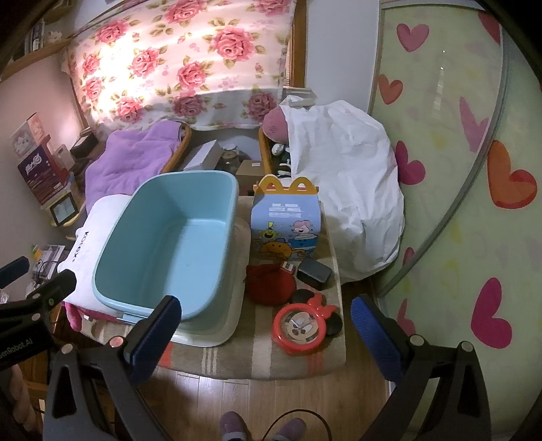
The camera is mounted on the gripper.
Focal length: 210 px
Depth estimate for point [193, 97], please. Around 0.890 m.
Camera-to-point [367, 367] range? Around 0.846 m.
Between point [346, 293] and point [369, 318], which is nearer the lens? Point [369, 318].
What's the z-distance of point [277, 55] from the camera? Around 0.730 m.
